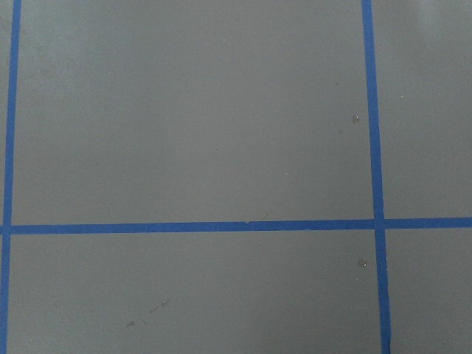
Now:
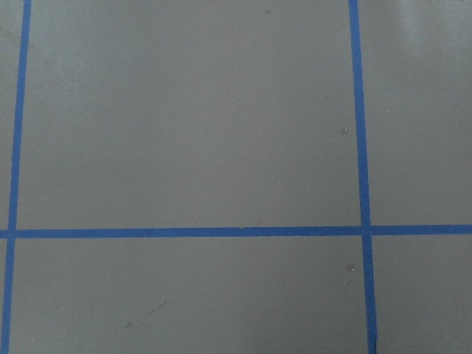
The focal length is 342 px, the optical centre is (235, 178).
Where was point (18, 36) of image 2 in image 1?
[9, 21]
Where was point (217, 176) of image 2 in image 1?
[221, 168]
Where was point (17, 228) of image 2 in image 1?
[12, 223]
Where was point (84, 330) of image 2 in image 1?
[84, 329]
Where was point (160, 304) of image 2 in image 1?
[162, 302]
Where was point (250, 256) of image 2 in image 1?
[256, 251]
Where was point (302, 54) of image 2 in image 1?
[311, 37]
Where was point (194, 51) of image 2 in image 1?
[195, 34]
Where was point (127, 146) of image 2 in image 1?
[126, 137]
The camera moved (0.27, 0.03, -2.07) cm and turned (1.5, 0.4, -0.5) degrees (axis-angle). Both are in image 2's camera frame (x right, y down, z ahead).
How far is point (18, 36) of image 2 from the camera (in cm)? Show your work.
Same point in image 1: (9, 21)
Lens distortion: small
Corrected for the turn = (9, 21) rotated by (-1.5, -0.4, 0.5) degrees = (10, 29)
Shift in x = 10 − 18 = -8 px, too small to triangulate
Estimated depth ≈ 42.7 cm
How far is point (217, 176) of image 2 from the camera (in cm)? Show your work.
Same point in image 1: (221, 168)
Lens distortion: small
Corrected for the turn = (221, 168) rotated by (-1.5, -0.4, 0.5) degrees = (219, 177)
Shift in x = 219 − 217 = 2 px, too small to triangulate
Estimated depth ≈ 38.6 cm
